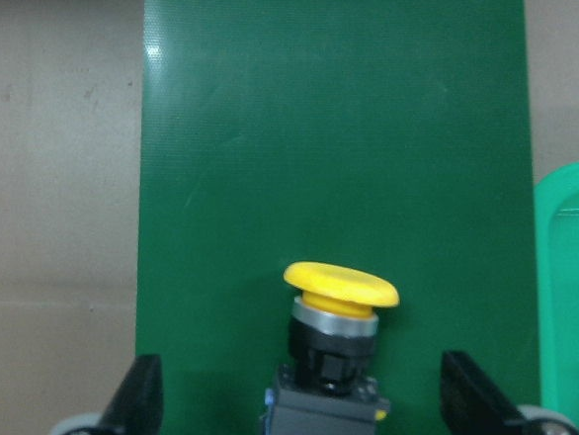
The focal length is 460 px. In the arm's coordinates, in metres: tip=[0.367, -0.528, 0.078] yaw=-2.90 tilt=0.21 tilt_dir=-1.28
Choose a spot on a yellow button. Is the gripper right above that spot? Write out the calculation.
Yellow button: pixel (339, 302)
Where the gripper would land: (299, 366)
Error right in the picture ≈ 0.012 m
Error up in the picture ≈ 0.024 m
Picture right, in the arm's axes = (cos(yaw), sin(yaw)) = (cos(-2.90), sin(-2.90)) = (-0.971, -0.239)
Picture up, in the arm's axes = (-sin(yaw), cos(yaw)) = (0.239, -0.971)
Move = error right * picture right + error up * picture up = 0.012 * (-0.971, -0.239) + 0.024 * (0.239, -0.971) = (-0.006, -0.026) m
New position = tip + move = (0.367, -0.528) + (-0.006, -0.026) = (0.361, -0.554) m
Distance to move = sqrt((-0.006)^2 + (-0.026)^2) = 0.027 m
Lined up (within 0.02 m)? 0.027 >= 0.02, so no
